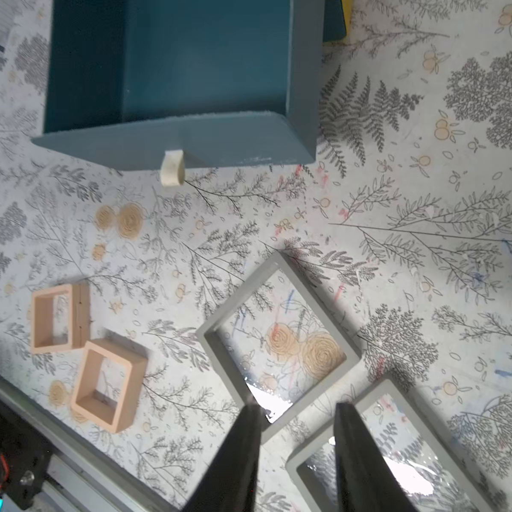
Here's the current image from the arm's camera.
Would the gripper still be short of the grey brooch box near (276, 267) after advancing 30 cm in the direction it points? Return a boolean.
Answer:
false
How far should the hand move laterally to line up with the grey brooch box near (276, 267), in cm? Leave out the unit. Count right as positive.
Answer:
-2
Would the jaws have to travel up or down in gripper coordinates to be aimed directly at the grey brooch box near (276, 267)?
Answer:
down
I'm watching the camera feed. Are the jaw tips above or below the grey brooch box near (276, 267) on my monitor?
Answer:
below
